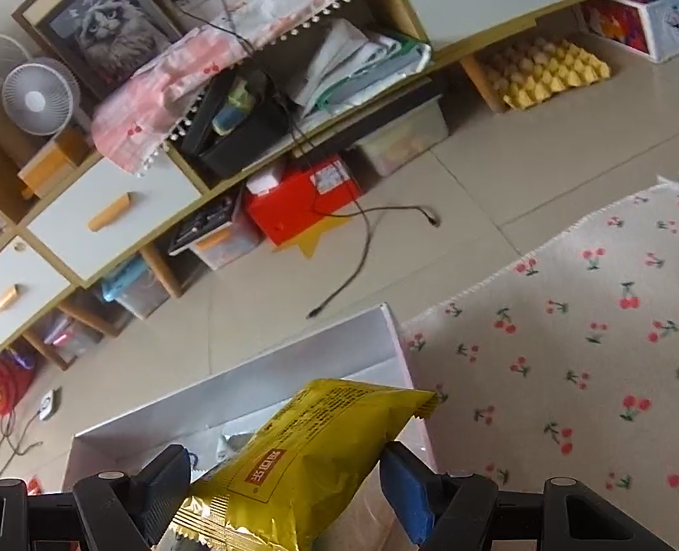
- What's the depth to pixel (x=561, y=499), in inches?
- Approximately 3.0 in.
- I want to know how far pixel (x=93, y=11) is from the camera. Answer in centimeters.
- Approximately 85.2 cm.
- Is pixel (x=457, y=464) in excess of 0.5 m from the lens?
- no
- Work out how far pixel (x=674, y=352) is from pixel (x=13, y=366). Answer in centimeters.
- Roughly 155.3 cm in a straight line.
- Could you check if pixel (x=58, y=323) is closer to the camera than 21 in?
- no
